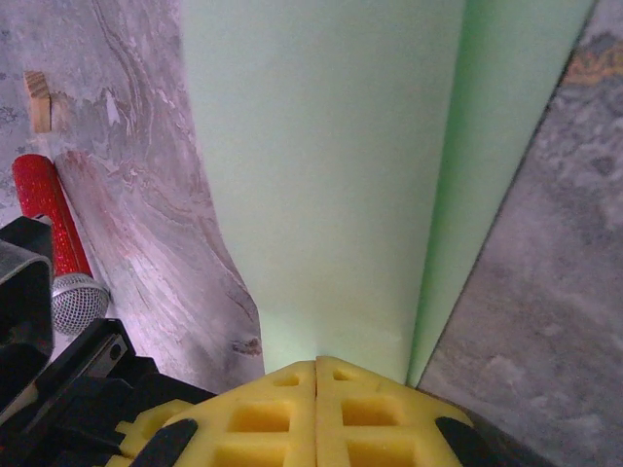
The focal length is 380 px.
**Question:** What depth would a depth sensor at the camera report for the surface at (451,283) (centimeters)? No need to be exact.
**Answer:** 6

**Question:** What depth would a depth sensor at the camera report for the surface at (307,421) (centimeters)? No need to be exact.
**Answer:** 6

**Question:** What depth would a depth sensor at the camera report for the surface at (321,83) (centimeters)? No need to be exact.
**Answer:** 7

